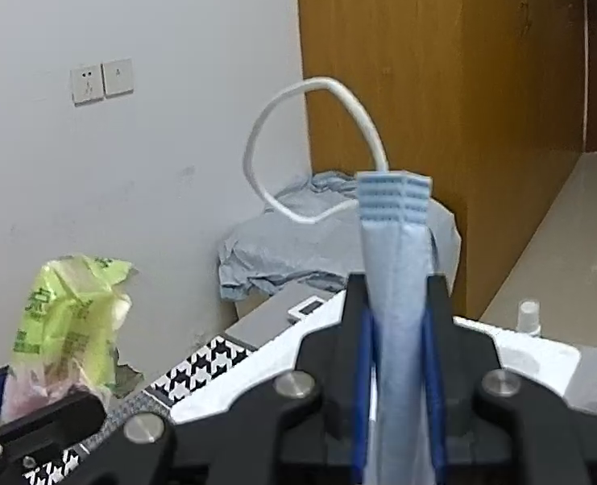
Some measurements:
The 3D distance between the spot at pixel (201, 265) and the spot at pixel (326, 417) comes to 141.1 cm.
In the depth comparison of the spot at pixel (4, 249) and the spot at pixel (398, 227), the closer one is the spot at pixel (398, 227).
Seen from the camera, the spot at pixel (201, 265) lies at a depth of 145.8 cm.
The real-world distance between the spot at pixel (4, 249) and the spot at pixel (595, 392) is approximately 112.5 cm.
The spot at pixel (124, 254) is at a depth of 124.7 cm.
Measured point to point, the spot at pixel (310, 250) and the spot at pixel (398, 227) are 122.3 cm apart.
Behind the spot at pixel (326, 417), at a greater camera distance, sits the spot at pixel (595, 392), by 33.0 cm.
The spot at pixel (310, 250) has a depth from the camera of 132.7 cm.
